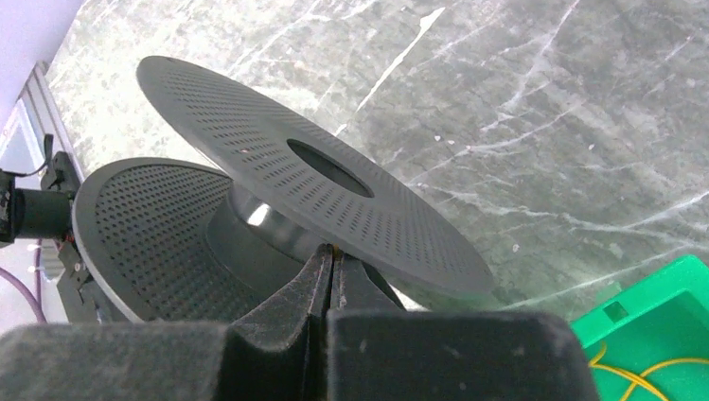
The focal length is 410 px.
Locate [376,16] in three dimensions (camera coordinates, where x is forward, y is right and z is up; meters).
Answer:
(0.336, 0.018, 0.150)

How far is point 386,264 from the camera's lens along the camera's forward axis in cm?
13.7

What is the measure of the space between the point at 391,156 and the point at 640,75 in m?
0.16

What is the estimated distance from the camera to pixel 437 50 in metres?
0.30

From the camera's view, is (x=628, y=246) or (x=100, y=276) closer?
(x=100, y=276)

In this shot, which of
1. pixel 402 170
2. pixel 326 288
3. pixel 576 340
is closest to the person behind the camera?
pixel 576 340

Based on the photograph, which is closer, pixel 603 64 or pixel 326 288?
pixel 326 288

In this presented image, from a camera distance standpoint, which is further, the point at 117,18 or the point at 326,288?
the point at 117,18

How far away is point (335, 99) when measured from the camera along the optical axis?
1.142ft

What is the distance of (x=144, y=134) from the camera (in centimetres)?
48.8

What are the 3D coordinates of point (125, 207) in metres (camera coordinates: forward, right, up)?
(0.184, -0.103, -0.003)

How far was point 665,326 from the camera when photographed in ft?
0.70

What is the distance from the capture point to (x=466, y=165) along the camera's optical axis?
284mm

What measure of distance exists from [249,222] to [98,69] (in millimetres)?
519

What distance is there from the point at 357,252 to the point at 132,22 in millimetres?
552

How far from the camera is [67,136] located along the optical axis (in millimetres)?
588

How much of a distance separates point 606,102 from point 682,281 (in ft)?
0.43

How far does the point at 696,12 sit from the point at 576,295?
0.563ft

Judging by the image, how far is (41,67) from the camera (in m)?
0.66

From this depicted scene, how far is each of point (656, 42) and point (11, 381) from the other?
304 millimetres

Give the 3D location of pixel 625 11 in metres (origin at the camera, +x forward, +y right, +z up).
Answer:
(0.244, 0.162, 0.113)

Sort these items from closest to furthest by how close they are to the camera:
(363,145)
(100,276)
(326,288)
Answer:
(326,288), (100,276), (363,145)

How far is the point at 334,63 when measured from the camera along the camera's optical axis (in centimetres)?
35.3
